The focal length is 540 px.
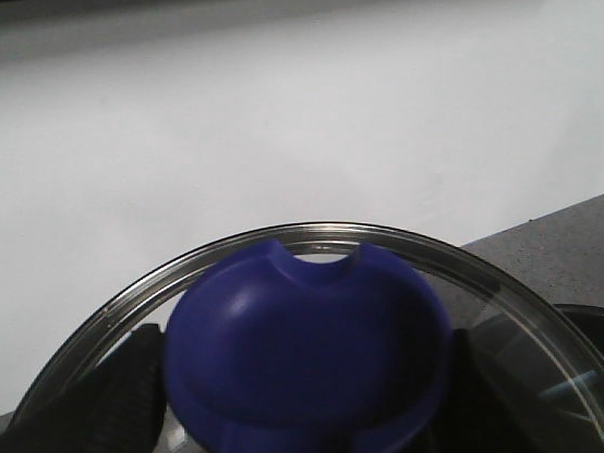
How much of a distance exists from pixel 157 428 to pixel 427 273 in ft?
0.393

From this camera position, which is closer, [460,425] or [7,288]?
[460,425]

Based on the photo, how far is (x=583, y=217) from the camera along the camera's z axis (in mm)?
604

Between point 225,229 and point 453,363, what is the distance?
32.6 centimetres

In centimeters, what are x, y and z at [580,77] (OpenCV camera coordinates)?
(25.9, -13.9, 50.1)

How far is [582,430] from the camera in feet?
0.255

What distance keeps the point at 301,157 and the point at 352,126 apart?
4.7 centimetres

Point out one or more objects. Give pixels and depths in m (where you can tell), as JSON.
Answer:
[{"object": "white wall", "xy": [281, 114], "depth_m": 0.379}, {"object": "clear glass lid", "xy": [520, 311]}, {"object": "dark blue knob", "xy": [310, 365], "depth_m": 0.116}]

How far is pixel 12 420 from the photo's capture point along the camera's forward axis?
0.560 ft

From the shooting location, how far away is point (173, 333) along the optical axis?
11.1 cm

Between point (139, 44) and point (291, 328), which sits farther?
point (139, 44)

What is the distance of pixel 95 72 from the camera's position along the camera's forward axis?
1.010 feet

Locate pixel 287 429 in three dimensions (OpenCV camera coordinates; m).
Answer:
(-0.003, 0.037, 0.099)

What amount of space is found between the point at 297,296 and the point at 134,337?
0.040 metres

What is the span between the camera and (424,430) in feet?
0.337

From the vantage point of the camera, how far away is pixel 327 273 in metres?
0.132

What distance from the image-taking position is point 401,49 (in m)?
0.396

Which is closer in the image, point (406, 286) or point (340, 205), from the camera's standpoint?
point (406, 286)
